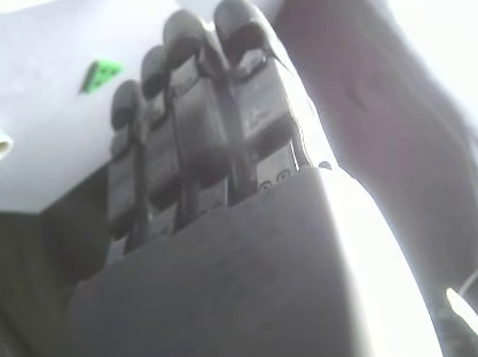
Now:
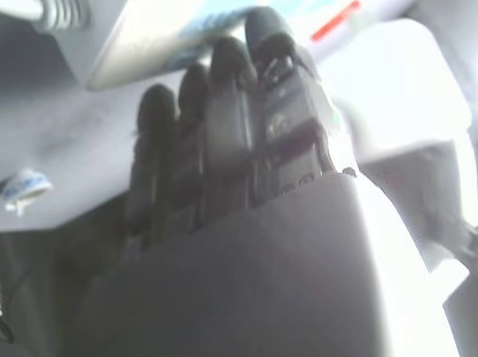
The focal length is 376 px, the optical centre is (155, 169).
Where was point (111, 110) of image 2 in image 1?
[46, 58]
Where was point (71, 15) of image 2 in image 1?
out of view
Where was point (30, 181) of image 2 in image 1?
out of view
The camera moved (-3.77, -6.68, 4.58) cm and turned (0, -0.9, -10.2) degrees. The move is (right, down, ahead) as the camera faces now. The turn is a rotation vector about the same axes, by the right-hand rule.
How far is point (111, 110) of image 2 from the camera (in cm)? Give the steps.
In image 1: (46, 58)
Lens distortion: small
Without the rotation = (46, 58) rotated by (0, 0.9, 10.2) degrees = (74, 41)
Disparity in y = 41 − 110 = -69 px
Pixels from centre = 41 − 169 = -128 px
Depth = (focal length × move down − pixels from centre × move ahead) ÷ disparity = (376 × (-6.68) − (-128) × 4.58) ÷ (-69) = (-2511.68 − (-586.24)) ÷ (-69) = -1925.44 ÷ (-69) = 27.9 cm
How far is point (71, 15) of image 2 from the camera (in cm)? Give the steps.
In image 1: out of view, so can't triangulate
Depth ≈ 12.0 cm
